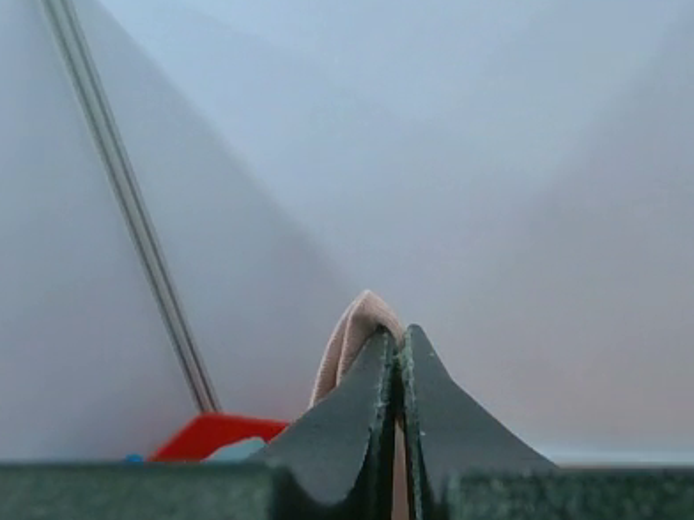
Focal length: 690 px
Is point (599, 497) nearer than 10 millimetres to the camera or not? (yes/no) no
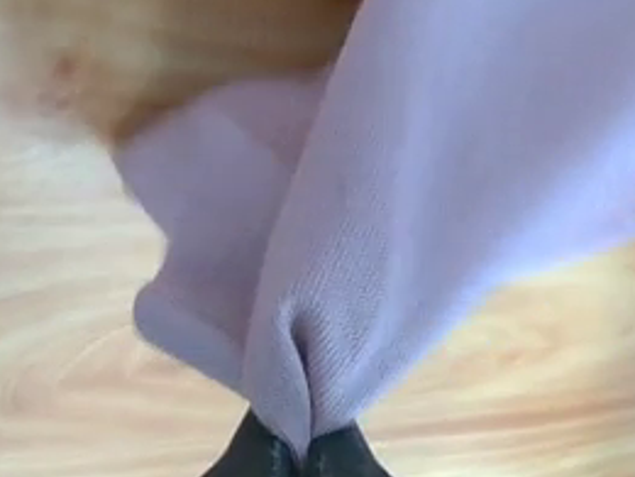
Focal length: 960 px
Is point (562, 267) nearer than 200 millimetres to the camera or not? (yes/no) no
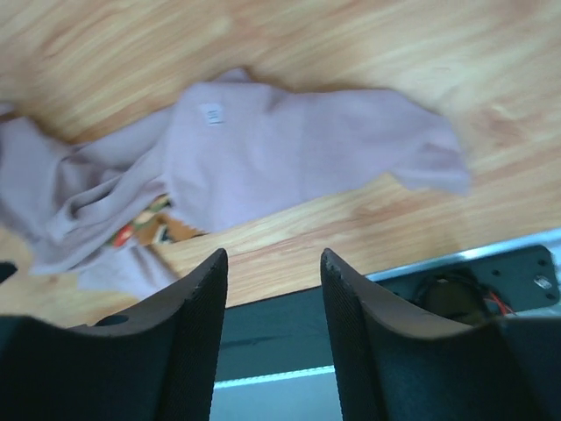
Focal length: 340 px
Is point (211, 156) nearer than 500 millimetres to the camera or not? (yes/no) yes
